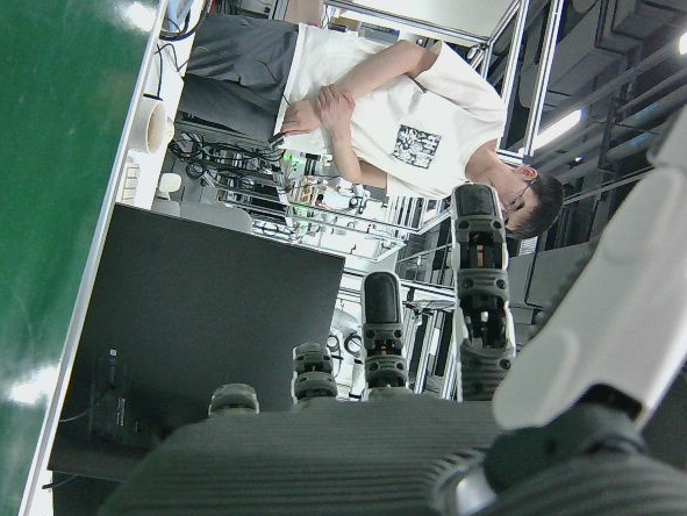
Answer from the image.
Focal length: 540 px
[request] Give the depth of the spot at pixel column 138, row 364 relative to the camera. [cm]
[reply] 64.7 cm
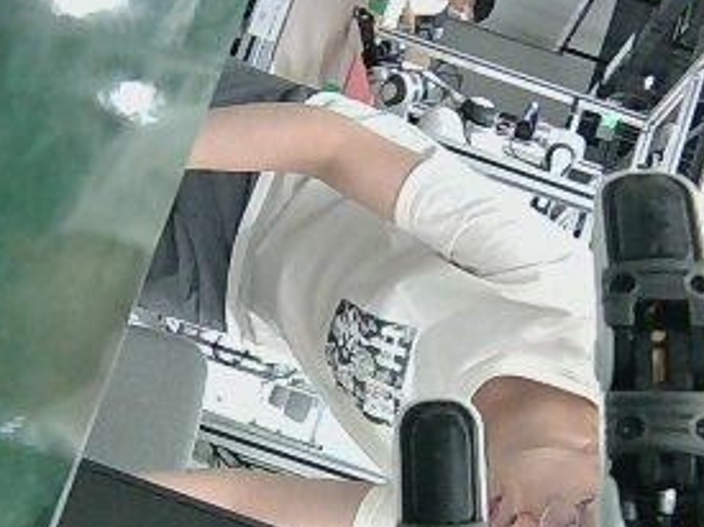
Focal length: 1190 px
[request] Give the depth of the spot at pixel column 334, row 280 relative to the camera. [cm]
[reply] 145.9 cm
